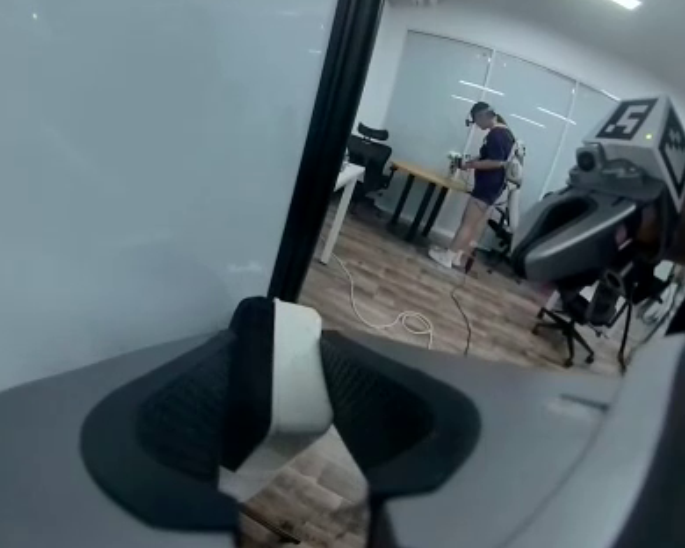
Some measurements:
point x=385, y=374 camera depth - 78 mm.
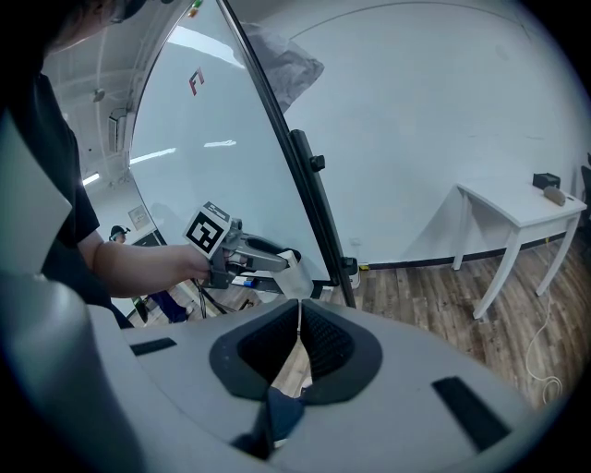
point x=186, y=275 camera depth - 222 mm.
